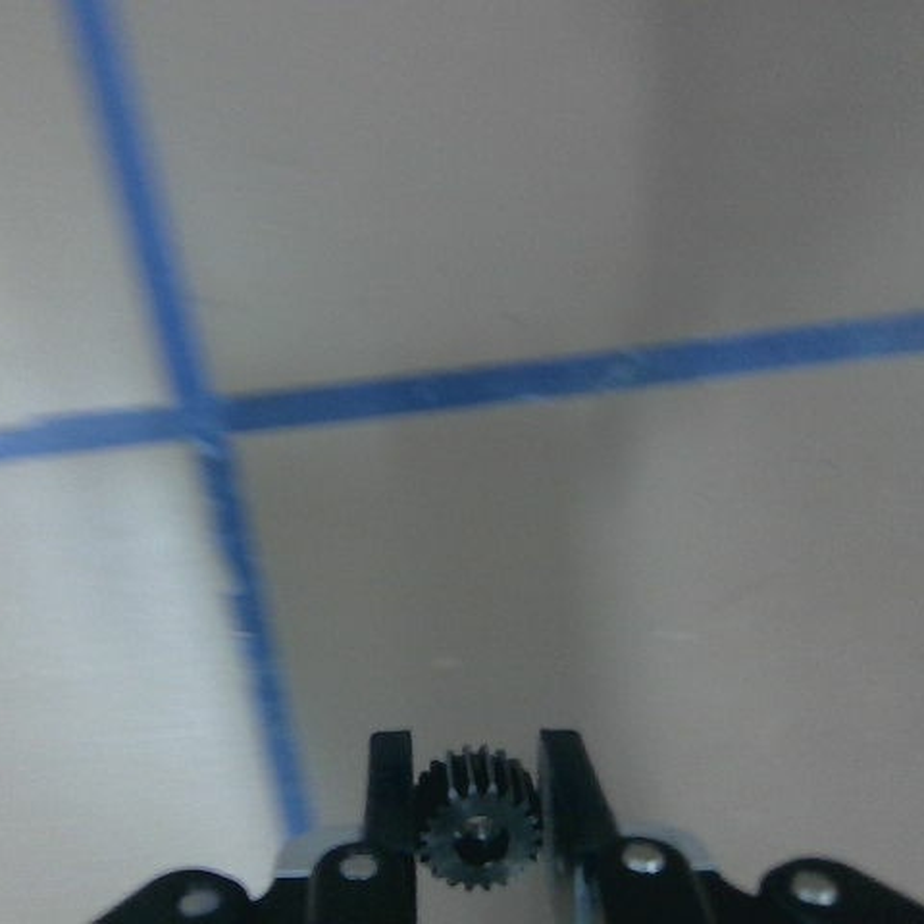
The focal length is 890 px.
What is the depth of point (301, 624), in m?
0.241
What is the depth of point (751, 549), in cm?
23.5
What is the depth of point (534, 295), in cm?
21.3
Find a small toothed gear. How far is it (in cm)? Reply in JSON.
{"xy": [480, 809], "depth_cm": 13.2}
